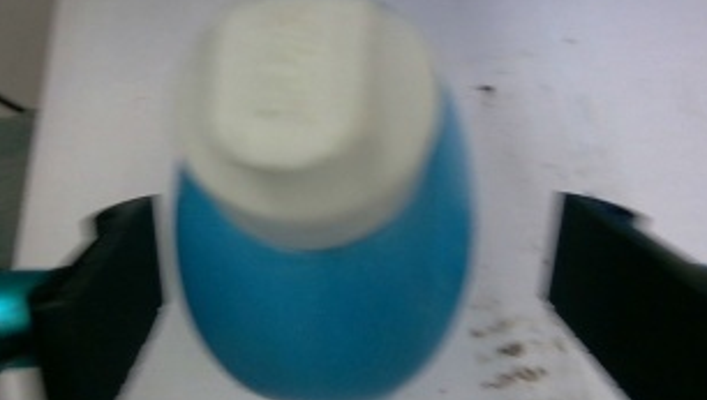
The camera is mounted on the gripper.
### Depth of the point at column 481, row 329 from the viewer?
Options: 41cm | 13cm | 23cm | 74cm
23cm

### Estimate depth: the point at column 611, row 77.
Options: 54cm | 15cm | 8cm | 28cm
28cm

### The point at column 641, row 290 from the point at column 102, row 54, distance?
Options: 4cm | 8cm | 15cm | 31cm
31cm

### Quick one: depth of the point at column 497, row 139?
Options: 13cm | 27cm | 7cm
27cm

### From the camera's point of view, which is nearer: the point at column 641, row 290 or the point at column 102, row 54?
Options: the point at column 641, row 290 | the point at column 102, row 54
the point at column 641, row 290

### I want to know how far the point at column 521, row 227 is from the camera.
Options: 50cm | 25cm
25cm

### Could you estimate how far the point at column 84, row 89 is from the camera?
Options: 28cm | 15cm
28cm

